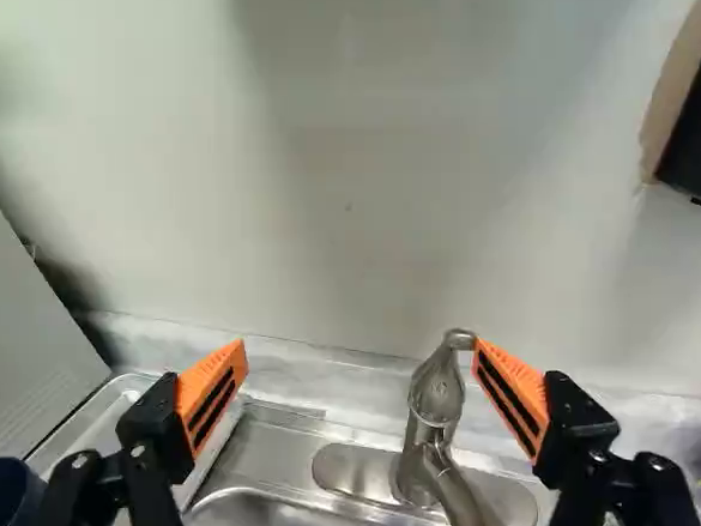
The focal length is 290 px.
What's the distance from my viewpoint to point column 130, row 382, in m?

0.457 meters.

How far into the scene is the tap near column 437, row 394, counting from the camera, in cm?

Around 23.3 centimeters.

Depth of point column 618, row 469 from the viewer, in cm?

9.2 centimeters from the camera.

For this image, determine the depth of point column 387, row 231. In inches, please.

It's about 11.7 inches away.

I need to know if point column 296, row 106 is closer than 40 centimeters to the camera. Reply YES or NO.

YES

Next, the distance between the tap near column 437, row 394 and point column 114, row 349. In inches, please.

That's roughly 21.0 inches.

